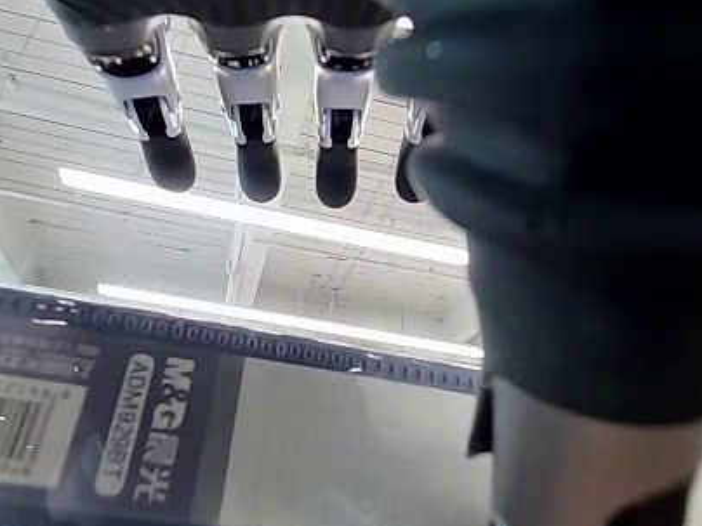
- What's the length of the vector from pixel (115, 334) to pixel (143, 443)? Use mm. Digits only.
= 22
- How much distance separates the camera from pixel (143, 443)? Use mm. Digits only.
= 89
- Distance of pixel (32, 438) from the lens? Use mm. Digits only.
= 84
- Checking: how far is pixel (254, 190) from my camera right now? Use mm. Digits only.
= 193
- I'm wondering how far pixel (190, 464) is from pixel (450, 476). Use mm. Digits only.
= 50
